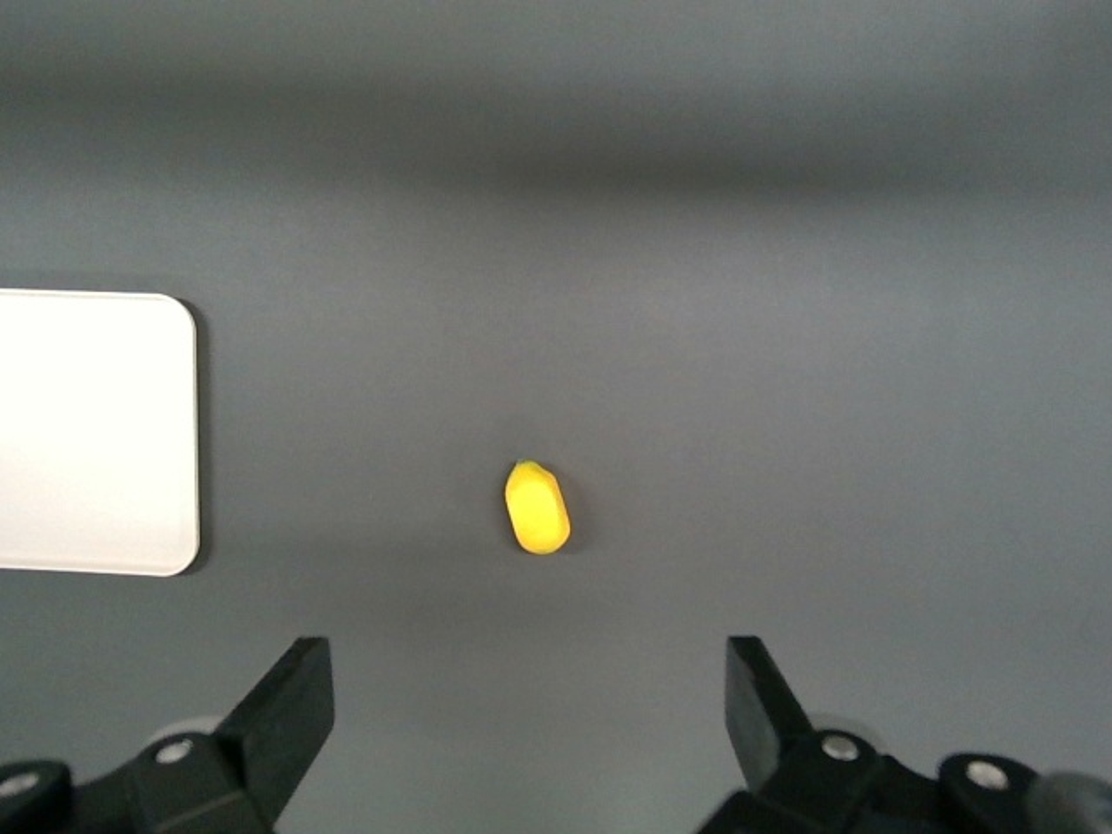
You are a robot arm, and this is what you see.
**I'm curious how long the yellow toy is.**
About 7.8 centimetres.

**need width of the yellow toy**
About 4.4 centimetres.

